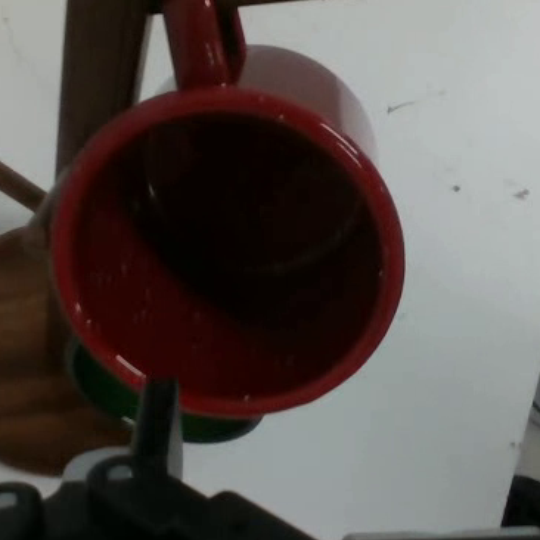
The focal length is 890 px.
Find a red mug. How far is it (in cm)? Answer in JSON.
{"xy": [227, 236], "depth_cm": 32.6}
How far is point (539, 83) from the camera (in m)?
0.66
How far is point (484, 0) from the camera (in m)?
0.69
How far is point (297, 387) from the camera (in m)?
0.26
